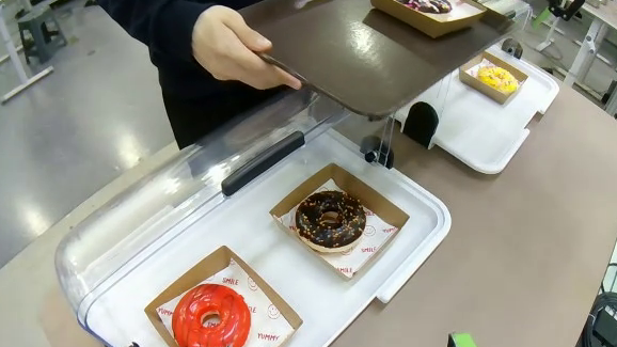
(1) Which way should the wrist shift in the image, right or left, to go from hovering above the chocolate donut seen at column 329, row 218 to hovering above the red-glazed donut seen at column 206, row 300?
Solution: Left
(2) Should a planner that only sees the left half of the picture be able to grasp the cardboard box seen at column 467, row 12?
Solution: No
